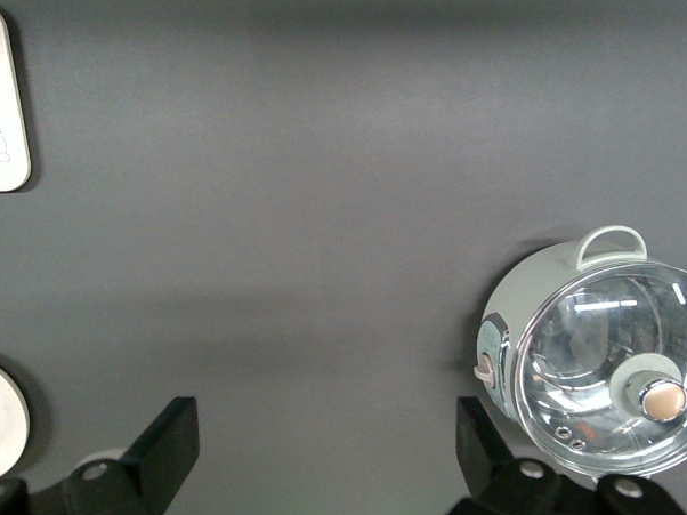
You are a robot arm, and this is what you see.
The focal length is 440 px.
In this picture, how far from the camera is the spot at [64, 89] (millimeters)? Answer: Approx. 537 mm
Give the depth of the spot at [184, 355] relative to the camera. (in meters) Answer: Approx. 0.602 m
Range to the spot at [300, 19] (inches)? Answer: Approx. 20.4 in
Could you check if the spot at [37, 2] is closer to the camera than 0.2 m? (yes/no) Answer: No
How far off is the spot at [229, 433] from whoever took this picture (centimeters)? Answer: Approx. 62.3 cm
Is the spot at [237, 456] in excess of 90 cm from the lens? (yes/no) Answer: No
